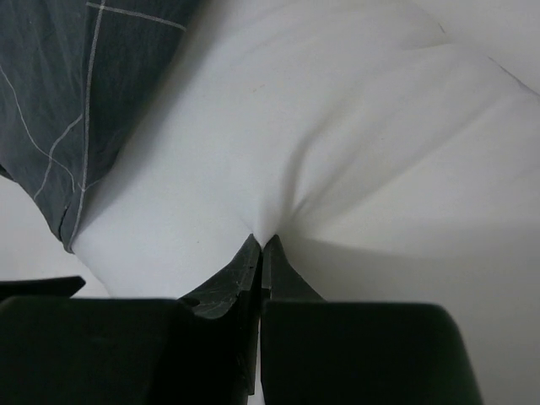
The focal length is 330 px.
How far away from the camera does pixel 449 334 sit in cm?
3.2

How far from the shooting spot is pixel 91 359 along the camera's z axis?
0.099 ft

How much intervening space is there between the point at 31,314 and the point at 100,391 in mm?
12

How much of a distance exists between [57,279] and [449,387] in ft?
1.340

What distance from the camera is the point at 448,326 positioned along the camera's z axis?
0.107 feet

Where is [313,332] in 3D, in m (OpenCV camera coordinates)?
(0.003, 0.013, 0.032)

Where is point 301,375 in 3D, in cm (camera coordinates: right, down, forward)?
(0.2, 1.6, 2.9)

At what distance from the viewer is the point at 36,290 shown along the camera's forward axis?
32.4cm

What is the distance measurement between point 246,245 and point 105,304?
0.310ft

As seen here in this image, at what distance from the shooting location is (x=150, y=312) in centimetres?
3.3

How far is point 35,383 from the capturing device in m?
0.029

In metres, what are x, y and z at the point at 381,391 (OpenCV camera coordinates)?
(0.009, 0.017, 0.028)

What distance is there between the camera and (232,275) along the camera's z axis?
0.313 feet

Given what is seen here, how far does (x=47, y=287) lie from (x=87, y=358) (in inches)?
14.89

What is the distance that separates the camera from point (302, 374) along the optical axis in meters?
0.029

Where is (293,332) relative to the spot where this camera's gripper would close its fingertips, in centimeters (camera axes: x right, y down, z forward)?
(0.7, -0.6, -11.7)

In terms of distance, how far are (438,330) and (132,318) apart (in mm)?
30

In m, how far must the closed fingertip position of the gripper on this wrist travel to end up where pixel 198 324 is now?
0.107

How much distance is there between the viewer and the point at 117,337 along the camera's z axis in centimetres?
3.1
